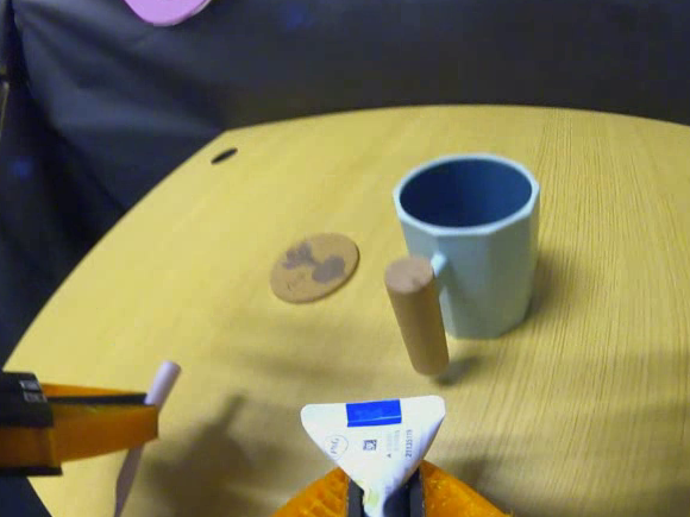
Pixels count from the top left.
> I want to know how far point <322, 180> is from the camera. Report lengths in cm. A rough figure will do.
45 cm
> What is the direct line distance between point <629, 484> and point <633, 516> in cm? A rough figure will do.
2 cm
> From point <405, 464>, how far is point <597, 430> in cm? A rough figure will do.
14 cm
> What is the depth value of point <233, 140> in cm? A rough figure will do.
67 cm
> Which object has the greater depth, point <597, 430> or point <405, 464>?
point <597, 430>
